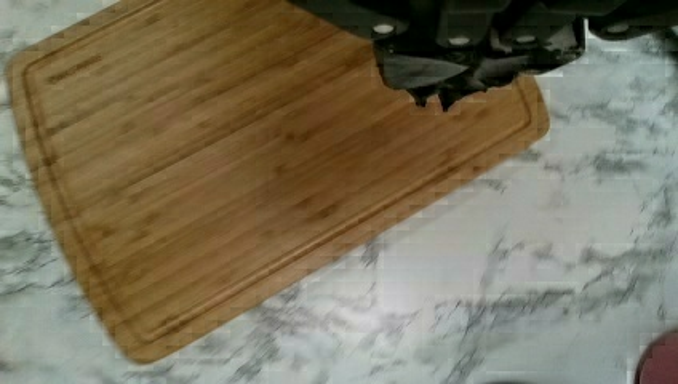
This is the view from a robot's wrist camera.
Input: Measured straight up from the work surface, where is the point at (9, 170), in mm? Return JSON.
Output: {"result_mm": 0}
